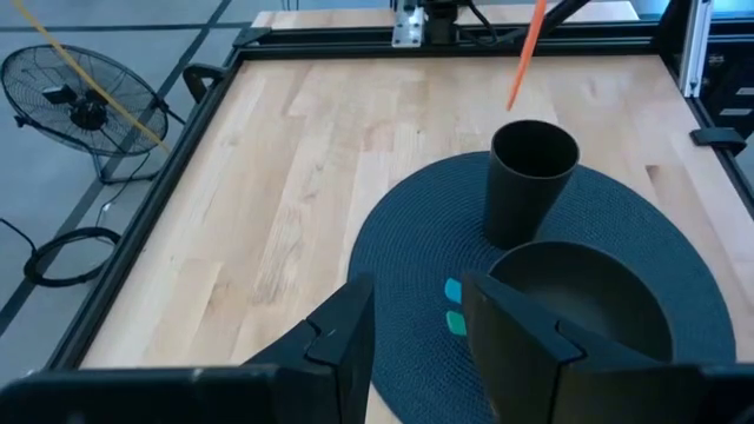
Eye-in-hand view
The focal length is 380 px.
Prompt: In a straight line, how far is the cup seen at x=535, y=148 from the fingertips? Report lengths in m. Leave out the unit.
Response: 0.315

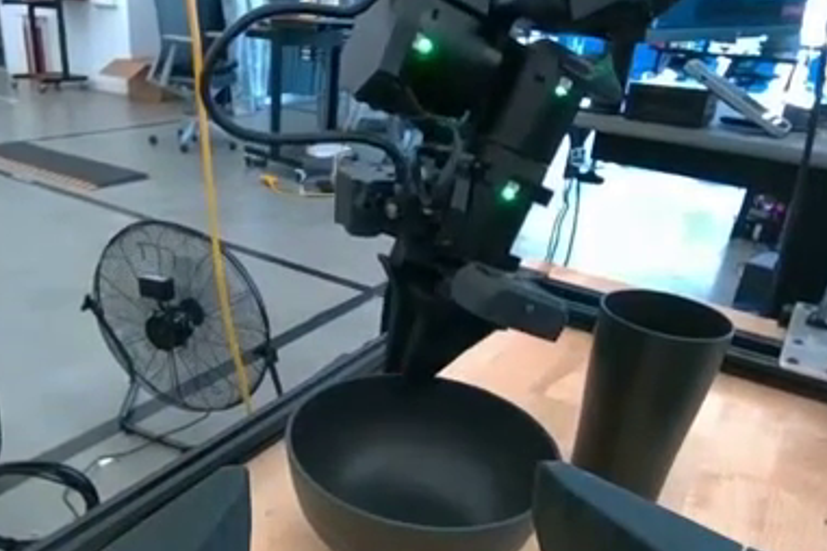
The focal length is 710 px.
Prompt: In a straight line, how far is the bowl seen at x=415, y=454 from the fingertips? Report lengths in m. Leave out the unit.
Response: 0.345

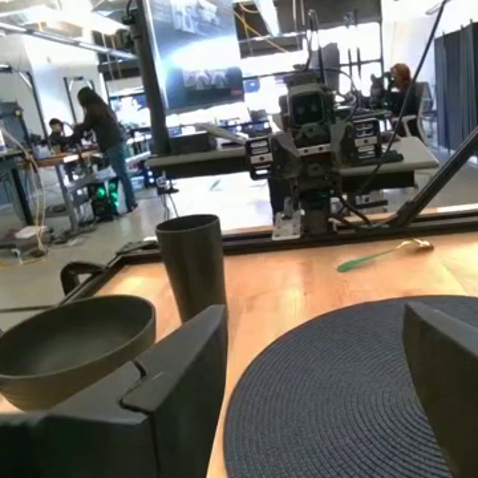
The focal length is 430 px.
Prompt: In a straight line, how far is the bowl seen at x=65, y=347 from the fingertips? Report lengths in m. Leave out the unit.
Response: 0.415

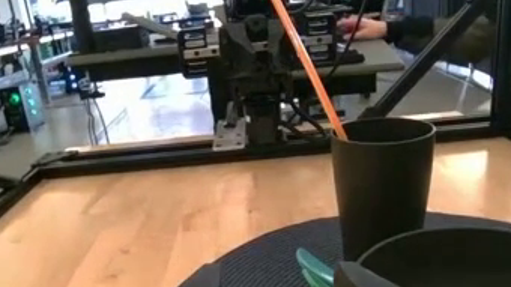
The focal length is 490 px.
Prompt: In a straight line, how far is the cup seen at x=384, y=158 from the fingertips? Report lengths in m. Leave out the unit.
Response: 0.252

